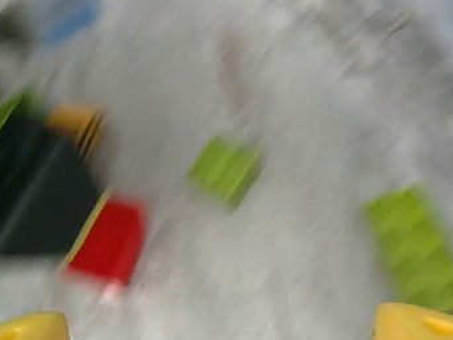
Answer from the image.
If I widen the canvas only on the side where the small green brick near (418,257) lies relative to the gripper, do I extend the right or left edge? right
If you scatter-plot the objects' pixel coordinates on matplotlib's default y-up axes without inverting them, which of the small green brick near (418,257) or the lime-green square brick near (225,169) is plotted higher? the small green brick
Looking from the camera, where would a wedge on the small green brick near (418,257) stop it from drifting sideways into the lime-green square brick near (225,169), left or right? left
